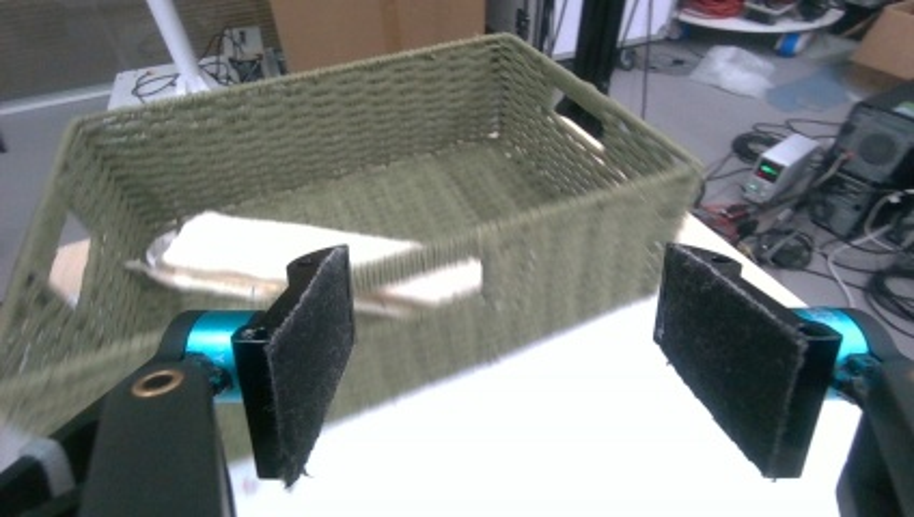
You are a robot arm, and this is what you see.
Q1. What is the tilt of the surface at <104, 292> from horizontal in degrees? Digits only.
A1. 88

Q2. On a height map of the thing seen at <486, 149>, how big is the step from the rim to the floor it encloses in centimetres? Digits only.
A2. 11.2

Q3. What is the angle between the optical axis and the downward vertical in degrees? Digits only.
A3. 46

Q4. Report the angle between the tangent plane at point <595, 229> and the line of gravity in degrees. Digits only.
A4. 0

